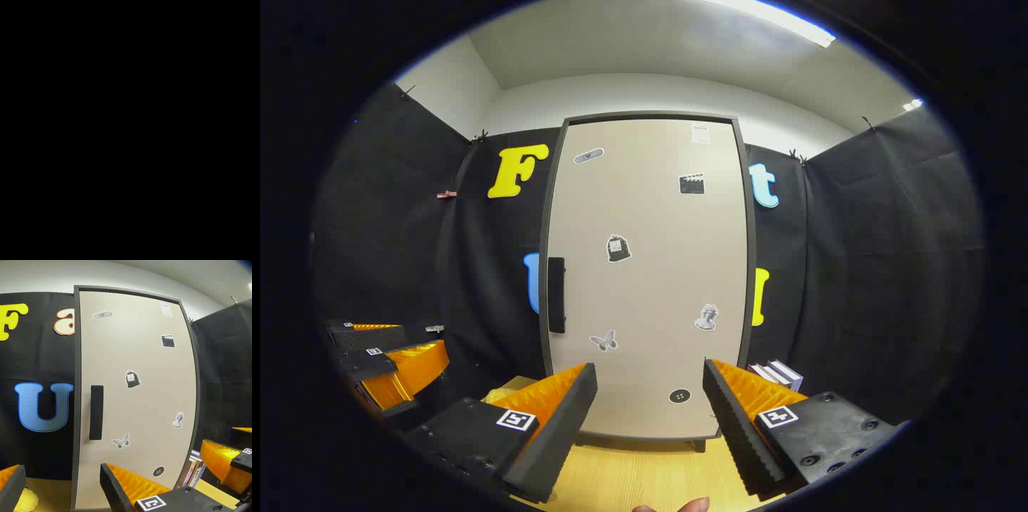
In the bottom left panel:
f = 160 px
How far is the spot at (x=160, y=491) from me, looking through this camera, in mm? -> Roughly 94 mm.
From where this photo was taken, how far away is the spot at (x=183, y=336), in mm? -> It's roughly 501 mm from the lens.
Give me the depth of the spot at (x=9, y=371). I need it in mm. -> Estimated at 702 mm.
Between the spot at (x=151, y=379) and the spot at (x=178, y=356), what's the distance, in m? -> They're about 0.134 m apart.
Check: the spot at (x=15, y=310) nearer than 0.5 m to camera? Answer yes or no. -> No
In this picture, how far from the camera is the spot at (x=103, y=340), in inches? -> Its depth is about 16.5 in.
